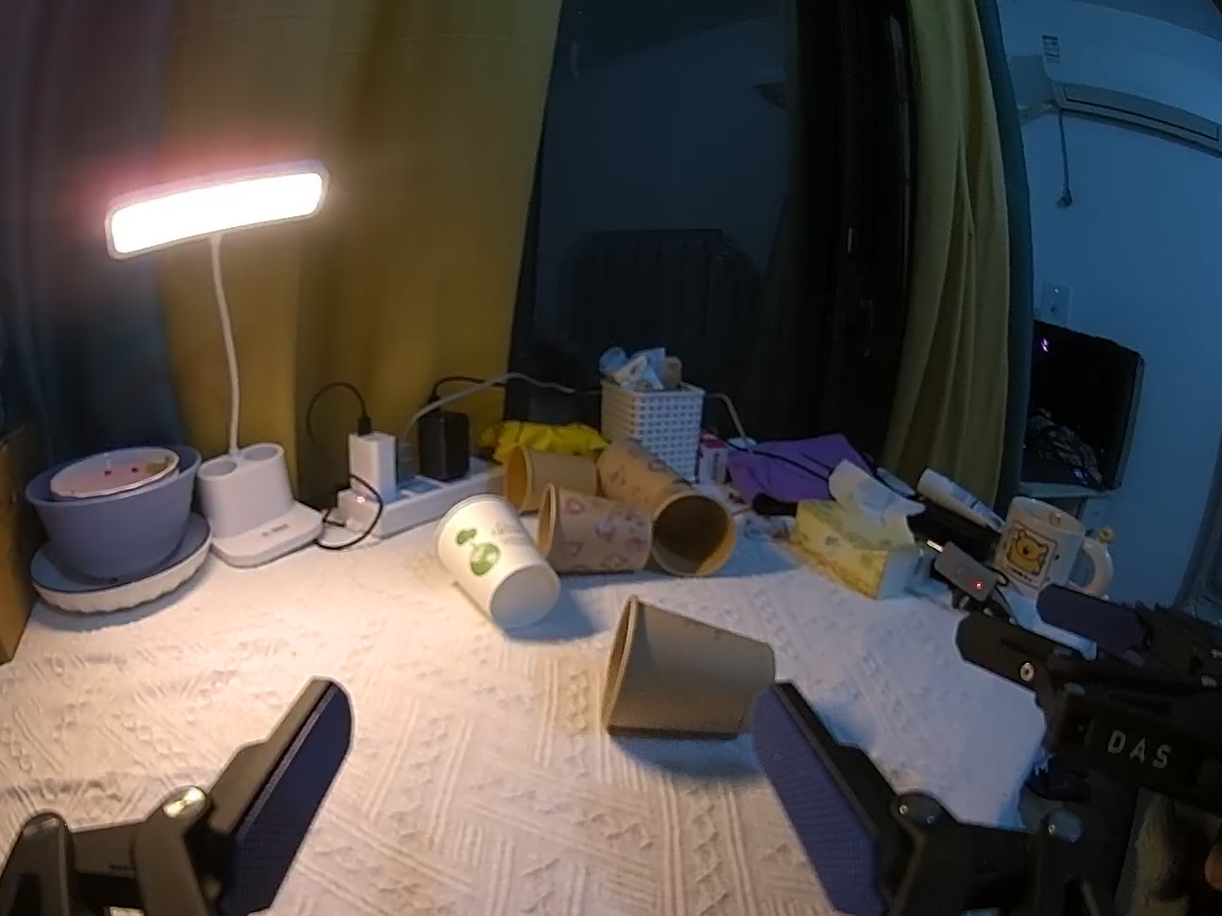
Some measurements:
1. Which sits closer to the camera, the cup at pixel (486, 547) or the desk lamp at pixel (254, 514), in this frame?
the cup
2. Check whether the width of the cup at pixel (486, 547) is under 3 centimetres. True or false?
false
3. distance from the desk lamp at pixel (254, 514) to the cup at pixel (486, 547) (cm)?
24.3 centimetres
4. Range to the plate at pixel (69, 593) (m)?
0.308 metres
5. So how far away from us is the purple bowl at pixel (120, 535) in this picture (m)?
0.336 metres
